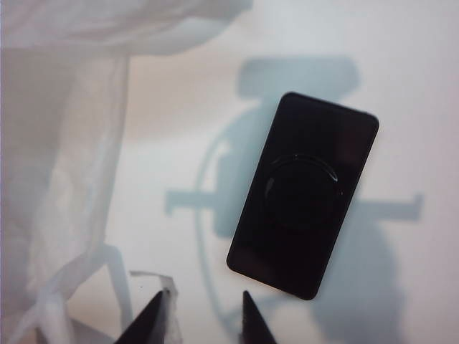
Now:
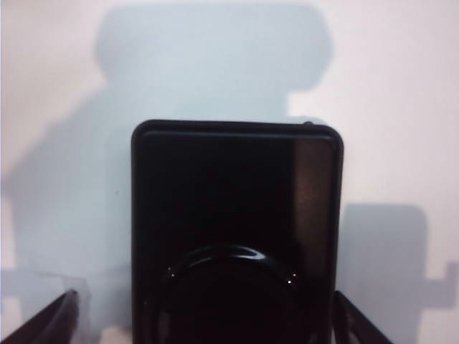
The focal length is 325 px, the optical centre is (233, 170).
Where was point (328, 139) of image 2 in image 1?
[368, 123]
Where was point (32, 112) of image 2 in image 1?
[229, 75]
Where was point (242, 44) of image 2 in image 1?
[339, 70]
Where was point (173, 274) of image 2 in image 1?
[276, 164]
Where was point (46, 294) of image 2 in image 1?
[205, 163]
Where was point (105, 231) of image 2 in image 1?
[244, 141]
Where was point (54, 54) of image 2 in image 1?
[249, 51]
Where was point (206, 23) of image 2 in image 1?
[326, 55]
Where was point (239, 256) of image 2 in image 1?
[310, 164]
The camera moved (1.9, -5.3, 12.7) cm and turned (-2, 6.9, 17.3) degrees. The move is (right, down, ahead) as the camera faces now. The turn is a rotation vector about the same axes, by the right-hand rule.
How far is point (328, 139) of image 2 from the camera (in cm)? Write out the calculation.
In image 1: (368, 123)
Lens distortion: small
With the camera's turn undone = (368, 123) rotated by (2, -6.9, -17.3) degrees = (305, 82)
Disparity in y = 82 - 139 = -57 px
Pixels from centre = 82 - 170 = -88 px
Depth = (focal length · move down - pixels from centre · move ahead) / disparity = (325 · (-5.3) - (-88) · 12.7) / (-57) = (-1722.5 - (-1117.6)) / (-57) = -604.9 / (-57) = 10.6 cm
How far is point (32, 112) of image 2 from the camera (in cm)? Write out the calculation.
In image 1: (229, 75)
Lens distortion: small
With the camera's turn undone = (229, 75) rotated by (2, -6.9, -17.3) degrees = (159, 73)
Disparity in x = 159 - 32 = 127 px
Pixels from centre = 159 - 233 = -74 px
Depth = (focal length · move right - pixels from centre · move ahead) / disparity = (325 · 1.9 - (-74) · 12.7) / 127 = (617.5 - (-939.8)) / 127 = 1557.3 / 127 = 12.3 cm
